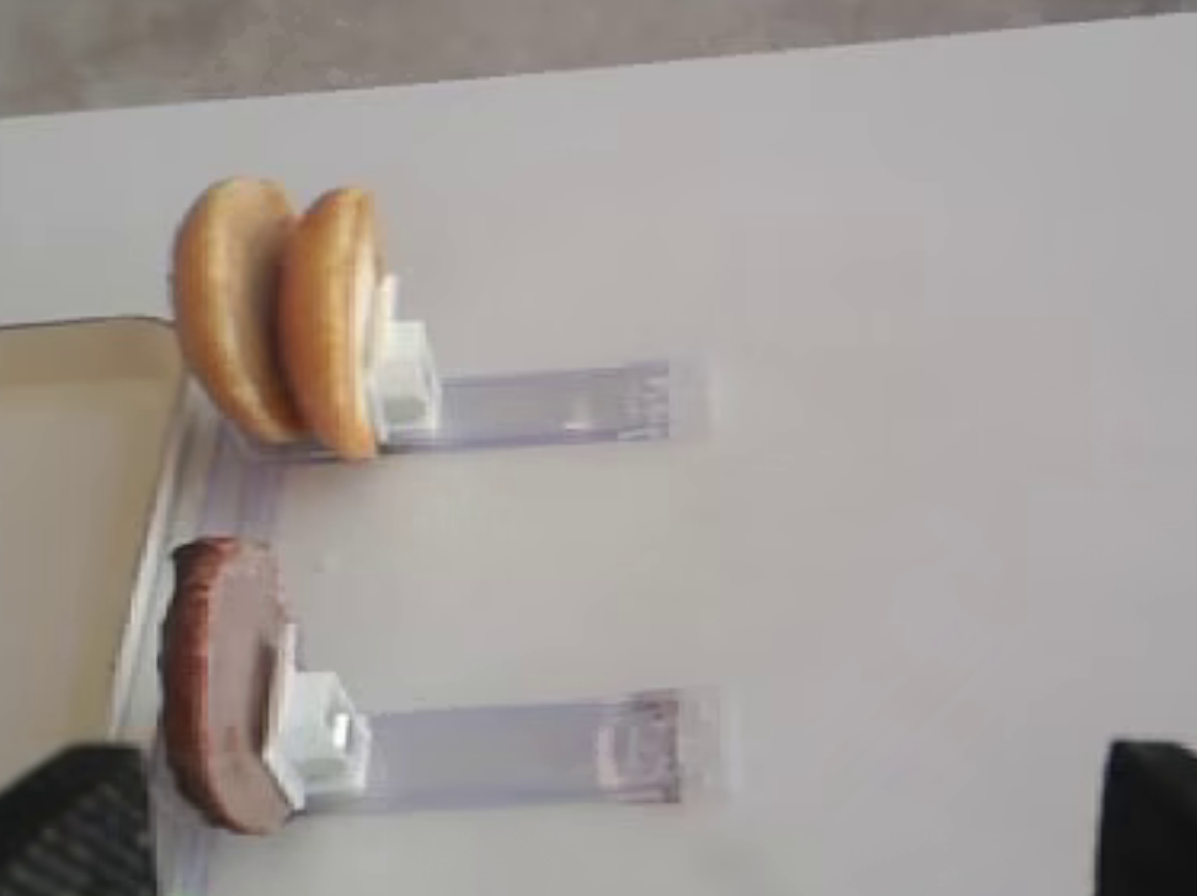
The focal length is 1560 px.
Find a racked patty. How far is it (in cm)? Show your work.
Pixel: (225, 683)
Opposite edges: (220, 538), (229, 826)
Apparent size = sqrt((229 - 220)^2 + (826 - 538)^2) = 288 px
Physical size: about 8.1 cm
Distance = focal length * physical size / apparent size = 1560 * 8.1 / 288 = 43.9 cm
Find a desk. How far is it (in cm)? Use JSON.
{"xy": [1035, 443], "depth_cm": 55.2}
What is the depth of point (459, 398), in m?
0.59
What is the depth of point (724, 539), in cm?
54.2
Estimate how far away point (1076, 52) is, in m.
0.68
